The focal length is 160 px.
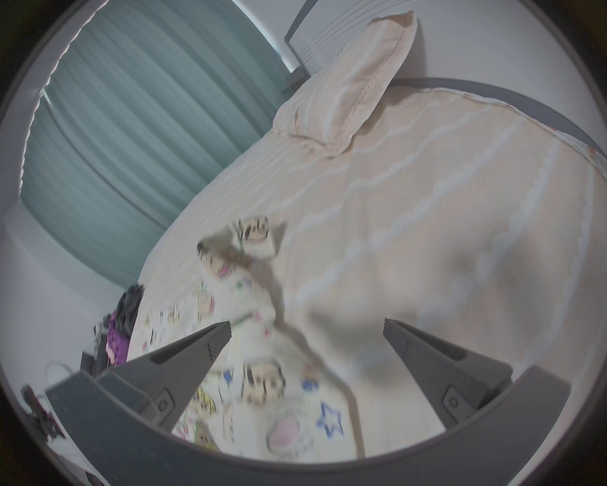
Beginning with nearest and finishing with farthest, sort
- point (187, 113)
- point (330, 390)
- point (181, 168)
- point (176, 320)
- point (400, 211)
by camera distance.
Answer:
point (330, 390) < point (400, 211) < point (176, 320) < point (187, 113) < point (181, 168)

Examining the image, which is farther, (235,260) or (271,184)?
(271,184)

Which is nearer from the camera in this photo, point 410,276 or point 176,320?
point 410,276

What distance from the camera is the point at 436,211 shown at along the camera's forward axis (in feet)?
0.406

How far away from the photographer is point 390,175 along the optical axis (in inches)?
7.01

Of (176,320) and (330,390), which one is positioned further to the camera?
(176,320)

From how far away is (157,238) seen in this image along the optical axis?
137.3 cm

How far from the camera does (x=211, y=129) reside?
101.5cm

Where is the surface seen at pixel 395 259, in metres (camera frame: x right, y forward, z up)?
(0.076, 0.123, -0.013)

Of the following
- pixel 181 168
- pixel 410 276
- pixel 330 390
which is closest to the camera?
pixel 330 390

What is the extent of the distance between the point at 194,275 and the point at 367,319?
0.347 m

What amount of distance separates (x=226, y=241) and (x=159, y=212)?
170.3 cm

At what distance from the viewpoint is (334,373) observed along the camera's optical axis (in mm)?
94

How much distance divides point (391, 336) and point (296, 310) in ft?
0.283

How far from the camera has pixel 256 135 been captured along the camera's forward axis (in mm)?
1172

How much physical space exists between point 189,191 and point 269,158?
1216 millimetres

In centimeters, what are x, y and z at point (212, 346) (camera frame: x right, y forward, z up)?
(-4.6, 6.9, -5.3)

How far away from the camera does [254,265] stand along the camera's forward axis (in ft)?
0.640

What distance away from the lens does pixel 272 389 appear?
8.6 cm

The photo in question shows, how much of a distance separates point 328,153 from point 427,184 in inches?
7.55

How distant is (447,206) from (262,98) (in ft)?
4.900

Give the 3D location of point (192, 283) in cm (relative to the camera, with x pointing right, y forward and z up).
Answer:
(-22.9, 29.5, -8.4)

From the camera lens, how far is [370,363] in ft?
0.296
